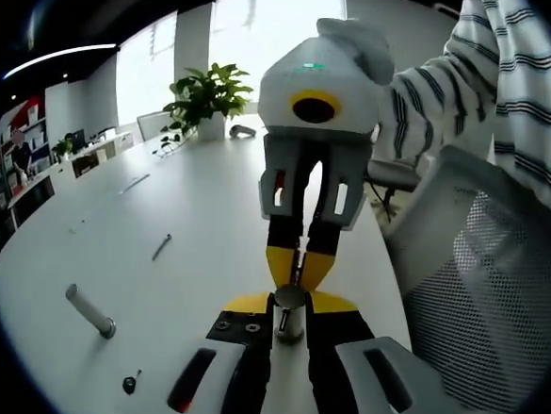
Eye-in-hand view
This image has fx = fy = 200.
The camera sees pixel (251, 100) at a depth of 227 cm.
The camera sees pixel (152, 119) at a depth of 136 cm.
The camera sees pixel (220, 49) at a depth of 197 cm.
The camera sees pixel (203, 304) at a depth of 17 cm.
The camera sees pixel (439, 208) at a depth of 18 cm.
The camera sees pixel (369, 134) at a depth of 11 cm.
